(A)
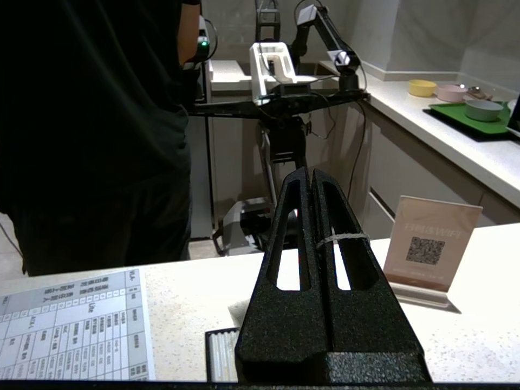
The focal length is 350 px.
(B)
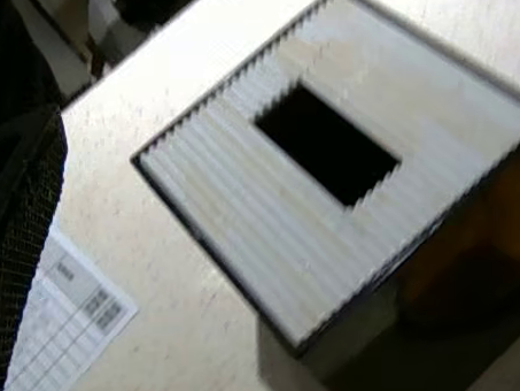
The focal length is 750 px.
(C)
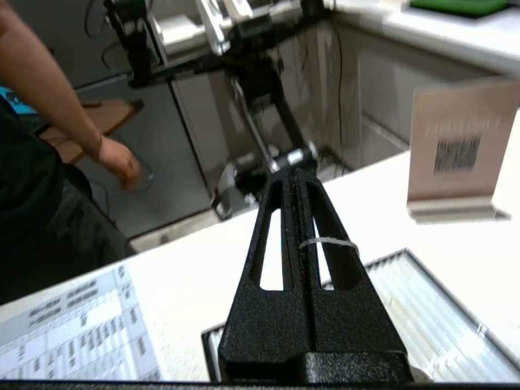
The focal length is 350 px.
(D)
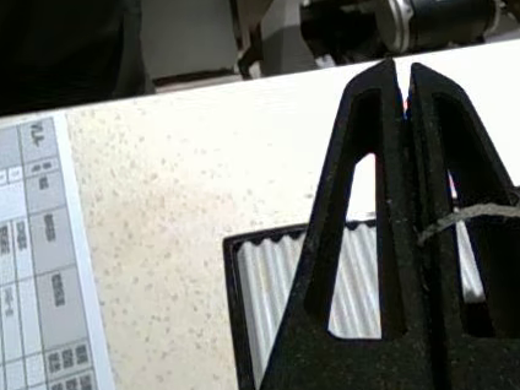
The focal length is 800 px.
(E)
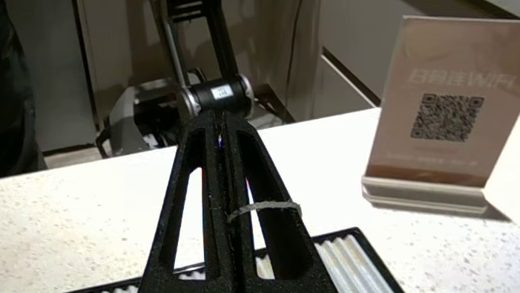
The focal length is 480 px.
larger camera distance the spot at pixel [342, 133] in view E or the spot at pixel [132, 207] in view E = the spot at pixel [342, 133] in view E
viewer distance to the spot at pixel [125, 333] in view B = 0.48 m
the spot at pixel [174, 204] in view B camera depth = 0.32 m
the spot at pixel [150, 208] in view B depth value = 0.53 m
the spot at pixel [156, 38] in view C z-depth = 1.41 m
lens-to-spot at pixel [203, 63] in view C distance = 1.19 m
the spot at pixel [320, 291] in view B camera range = 0.27 m
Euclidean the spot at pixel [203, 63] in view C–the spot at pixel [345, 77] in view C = 0.58 m
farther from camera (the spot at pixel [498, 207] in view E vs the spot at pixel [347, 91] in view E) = the spot at pixel [347, 91] in view E
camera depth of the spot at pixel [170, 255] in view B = 0.50 m
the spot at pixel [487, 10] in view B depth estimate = 0.51 m
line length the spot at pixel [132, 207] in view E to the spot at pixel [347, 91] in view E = 1.06 m
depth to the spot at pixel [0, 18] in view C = 0.47 m
